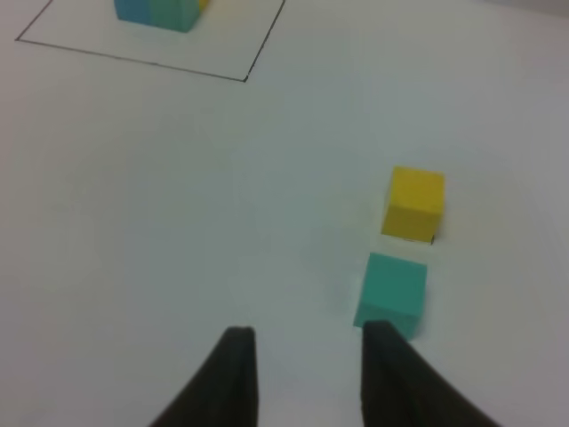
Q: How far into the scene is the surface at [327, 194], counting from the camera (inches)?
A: 18.0 in.
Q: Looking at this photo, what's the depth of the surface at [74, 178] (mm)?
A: 456 mm.
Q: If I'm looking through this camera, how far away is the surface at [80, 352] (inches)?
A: 14.3 in.
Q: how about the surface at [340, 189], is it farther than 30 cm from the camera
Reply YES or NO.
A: YES.
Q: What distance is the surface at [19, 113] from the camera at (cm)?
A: 50.1 cm.
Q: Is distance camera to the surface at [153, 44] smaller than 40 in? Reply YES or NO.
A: YES.
